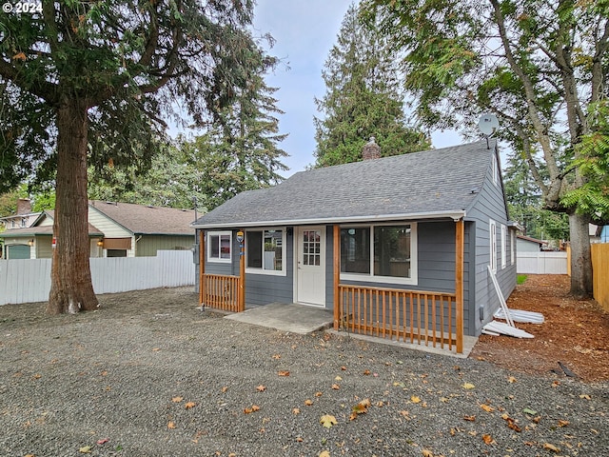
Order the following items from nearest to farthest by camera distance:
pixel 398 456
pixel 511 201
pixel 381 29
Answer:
pixel 398 456 < pixel 381 29 < pixel 511 201

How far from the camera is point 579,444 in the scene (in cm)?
246

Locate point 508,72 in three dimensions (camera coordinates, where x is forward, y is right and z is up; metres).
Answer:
(9.95, 6.72, 5.13)

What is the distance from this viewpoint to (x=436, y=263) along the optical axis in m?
5.43

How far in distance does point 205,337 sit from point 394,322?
11.8 feet

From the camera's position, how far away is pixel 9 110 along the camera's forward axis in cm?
661

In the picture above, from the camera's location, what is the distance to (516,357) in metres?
4.40

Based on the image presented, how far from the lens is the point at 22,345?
15.9 ft

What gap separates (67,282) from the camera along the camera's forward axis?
7.05 m

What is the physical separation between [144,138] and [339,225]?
6.52 m

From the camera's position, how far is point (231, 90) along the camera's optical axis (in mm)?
7711

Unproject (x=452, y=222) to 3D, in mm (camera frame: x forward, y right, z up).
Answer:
(5270, 2583, 108)

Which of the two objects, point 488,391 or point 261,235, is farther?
point 261,235

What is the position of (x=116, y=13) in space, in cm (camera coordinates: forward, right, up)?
(579, -360, 411)

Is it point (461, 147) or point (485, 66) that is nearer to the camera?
point (461, 147)

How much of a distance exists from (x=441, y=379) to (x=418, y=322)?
1.25 meters

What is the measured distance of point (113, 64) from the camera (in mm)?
5348

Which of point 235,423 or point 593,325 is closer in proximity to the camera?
point 235,423

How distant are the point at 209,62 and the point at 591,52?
435 inches

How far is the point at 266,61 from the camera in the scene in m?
7.82

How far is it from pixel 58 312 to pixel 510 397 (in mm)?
8685

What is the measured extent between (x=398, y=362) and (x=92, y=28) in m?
6.94

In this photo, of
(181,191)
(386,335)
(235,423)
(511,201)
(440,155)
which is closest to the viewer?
(235,423)
